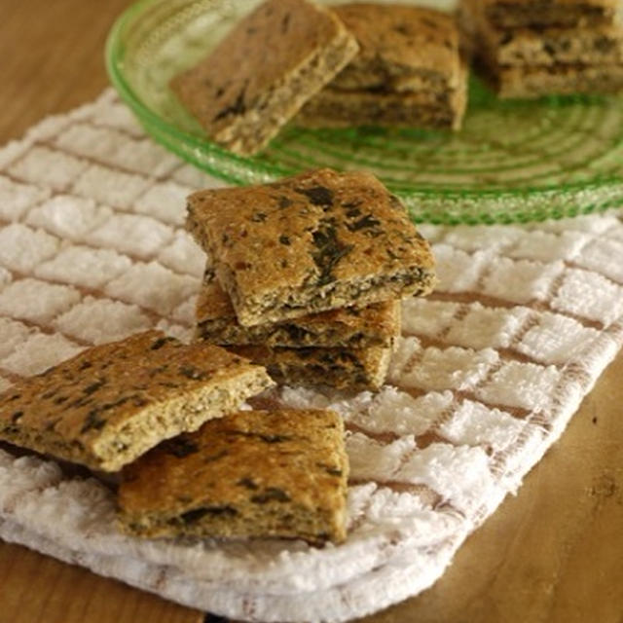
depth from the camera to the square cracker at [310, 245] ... 44 centimetres
